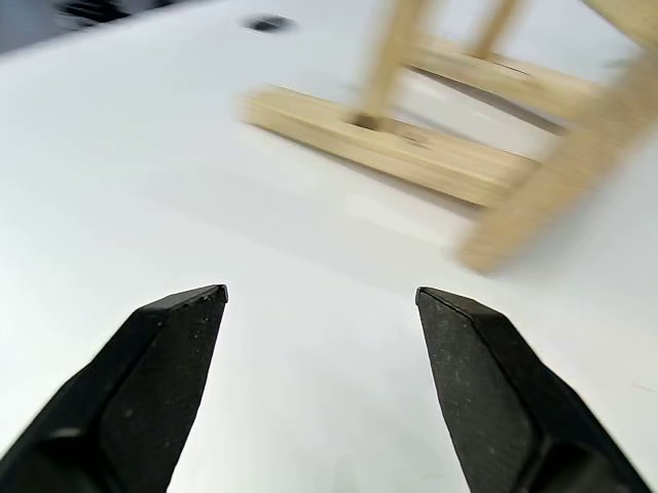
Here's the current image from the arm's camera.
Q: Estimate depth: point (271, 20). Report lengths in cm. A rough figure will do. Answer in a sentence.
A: The photo places point (271, 20) at a depth of 41 cm.
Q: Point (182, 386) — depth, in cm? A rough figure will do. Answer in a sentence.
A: From where the picture was taken, point (182, 386) is about 7 cm away.
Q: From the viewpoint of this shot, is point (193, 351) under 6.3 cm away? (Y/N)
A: N
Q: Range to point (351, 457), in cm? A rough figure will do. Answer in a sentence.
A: From where the picture was taken, point (351, 457) is about 13 cm away.
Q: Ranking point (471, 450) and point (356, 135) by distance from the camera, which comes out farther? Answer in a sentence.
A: Between point (471, 450) and point (356, 135), the object deeper in the scene is point (356, 135).
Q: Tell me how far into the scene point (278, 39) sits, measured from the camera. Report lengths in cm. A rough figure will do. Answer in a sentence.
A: Point (278, 39) appears at a camera distance of 37 cm.
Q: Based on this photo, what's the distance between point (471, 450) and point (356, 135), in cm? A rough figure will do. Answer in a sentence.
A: The direct distance between point (471, 450) and point (356, 135) works out to 21 cm.
